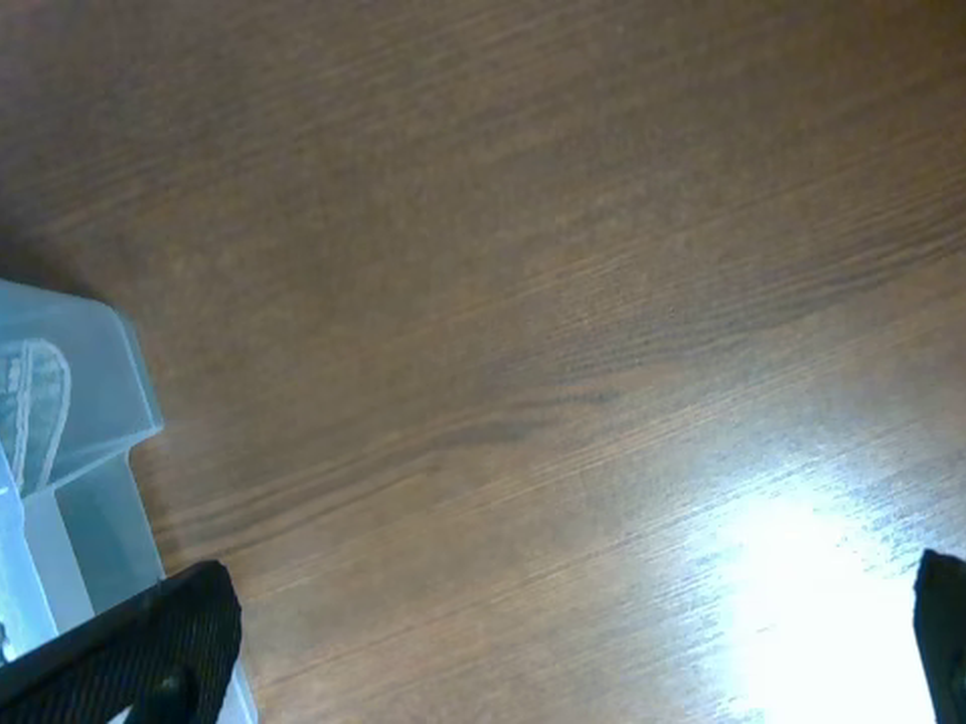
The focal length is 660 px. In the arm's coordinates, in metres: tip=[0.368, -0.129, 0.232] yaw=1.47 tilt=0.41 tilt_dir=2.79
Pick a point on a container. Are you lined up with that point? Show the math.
Container: at (43, 550)
Spot straight below the gripper: (502, 412)
Error right in the image ≈ -0.143 m
Error up in the image ≈ -0.028 m
Image right, in the arm's axes = (cos(yaw), sin(yaw)) = (cos(1.47), sin(1.47)) = (0.101, 0.995)
Image up, in the arm's axes = (-sin(yaw), cos(yaw)) = (-0.995, 0.101)
Move = error right × image right + error up × image up = -0.143 × (0.101, 0.995) + (-0.028) × (-0.995, 0.101) = (0.013, -0.145) m
Goal = tip + move = (0.368, -0.129) + (0.013, -0.145) = (0.381, -0.274) m
Distance to move = √(0.013² + (-0.145)²) = 0.146 m
Lined up (within 0.02 m)? 0.146 ≥ 0.02, so no
